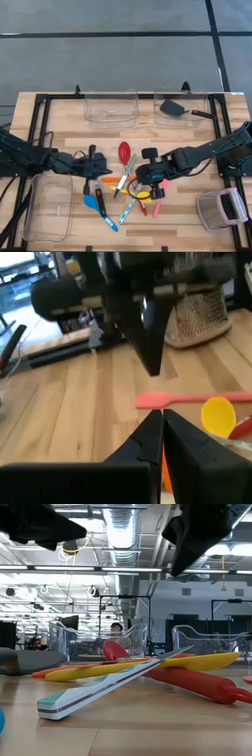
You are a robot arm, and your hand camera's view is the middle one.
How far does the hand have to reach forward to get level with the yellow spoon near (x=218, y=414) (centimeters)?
17.0 centimeters more.
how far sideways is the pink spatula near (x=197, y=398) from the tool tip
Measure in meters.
From here, 0.080 meters right.
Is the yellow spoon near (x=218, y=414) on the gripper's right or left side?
Right, I think.
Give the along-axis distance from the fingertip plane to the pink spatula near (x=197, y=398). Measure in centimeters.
24.6 centimeters ahead.
